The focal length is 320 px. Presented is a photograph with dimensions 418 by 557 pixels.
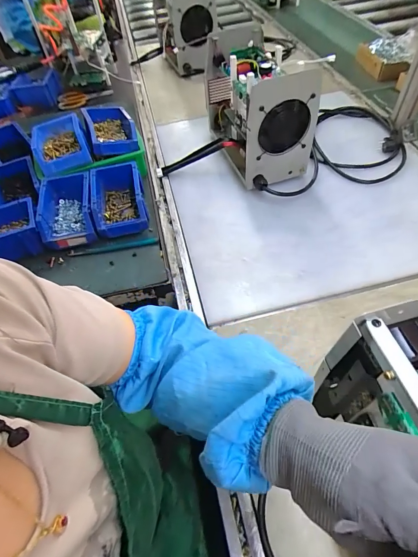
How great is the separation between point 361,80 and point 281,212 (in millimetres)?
745

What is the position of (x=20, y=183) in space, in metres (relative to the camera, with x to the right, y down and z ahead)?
(-0.446, -0.225, 0.760)

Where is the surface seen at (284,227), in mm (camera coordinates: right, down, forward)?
(159, -108, 681)

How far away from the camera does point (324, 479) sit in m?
0.177

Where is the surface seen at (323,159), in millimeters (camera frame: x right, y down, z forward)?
(287, -297, 805)

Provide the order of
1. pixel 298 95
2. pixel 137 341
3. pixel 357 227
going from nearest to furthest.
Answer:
pixel 137 341 → pixel 298 95 → pixel 357 227

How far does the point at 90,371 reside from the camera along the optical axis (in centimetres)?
26.6

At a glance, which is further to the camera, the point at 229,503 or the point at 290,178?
the point at 290,178

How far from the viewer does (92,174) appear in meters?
0.701

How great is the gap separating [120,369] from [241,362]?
0.374 feet

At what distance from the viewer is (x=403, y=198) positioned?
26.94 inches

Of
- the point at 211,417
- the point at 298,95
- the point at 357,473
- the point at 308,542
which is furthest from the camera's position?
the point at 298,95

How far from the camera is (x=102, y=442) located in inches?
9.52

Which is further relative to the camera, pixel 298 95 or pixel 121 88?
pixel 121 88

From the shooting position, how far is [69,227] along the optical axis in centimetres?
68.1

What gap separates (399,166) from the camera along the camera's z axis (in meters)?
0.769

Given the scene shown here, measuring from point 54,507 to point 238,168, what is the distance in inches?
29.22

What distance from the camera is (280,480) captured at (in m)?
0.215

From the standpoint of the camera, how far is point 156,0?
1231mm

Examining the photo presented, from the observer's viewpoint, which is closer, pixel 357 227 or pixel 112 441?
pixel 112 441

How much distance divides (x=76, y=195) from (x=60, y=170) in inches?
2.33

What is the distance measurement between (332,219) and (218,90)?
451 millimetres

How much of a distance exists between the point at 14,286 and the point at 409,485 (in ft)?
0.865
